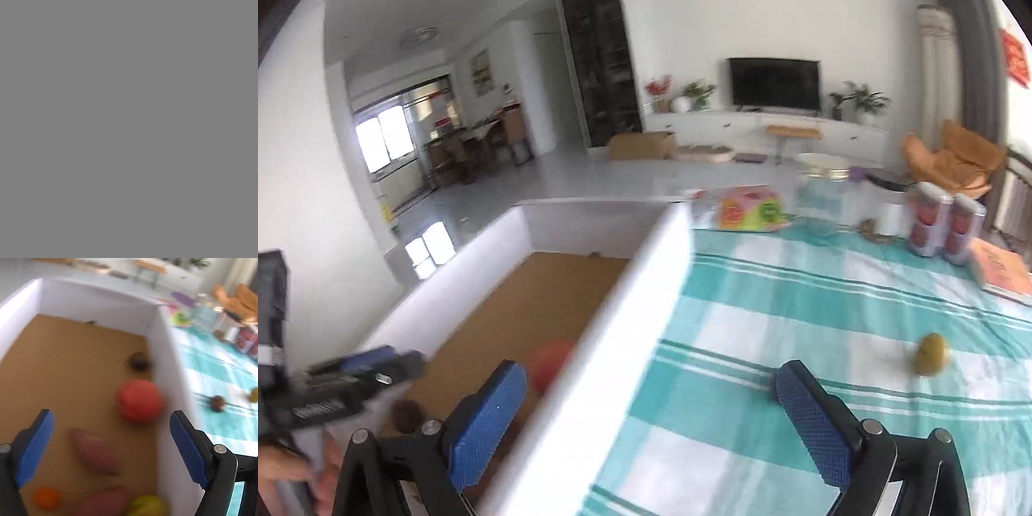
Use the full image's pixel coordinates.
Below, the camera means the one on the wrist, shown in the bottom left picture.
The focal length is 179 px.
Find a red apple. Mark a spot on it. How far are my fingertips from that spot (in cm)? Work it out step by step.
Where the fingertips would meet: at (110, 410), depth ≈ 13.1 cm
Red apple: at (139, 401), depth ≈ 23.9 cm
Ahead = object depth − fingertip depth = 23.9 − 13.1 = 10.8 cm
Right of the fingertips ≈ 3.9 cm
Down from the fingertips ≈ 1.7 cm
Straight-line distance = √(ahead² + right² + down²) = √(10.8² + 3.9² + 1.7²) = 11.6 cm
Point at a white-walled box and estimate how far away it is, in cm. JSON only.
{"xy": [167, 352], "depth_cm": 29.8}
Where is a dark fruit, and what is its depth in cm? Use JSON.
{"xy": [217, 403], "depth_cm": 32.4}
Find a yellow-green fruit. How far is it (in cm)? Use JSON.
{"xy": [146, 513], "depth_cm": 13.8}
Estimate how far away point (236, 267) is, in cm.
199.9
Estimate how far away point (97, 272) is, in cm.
234.6
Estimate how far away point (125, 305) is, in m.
0.39
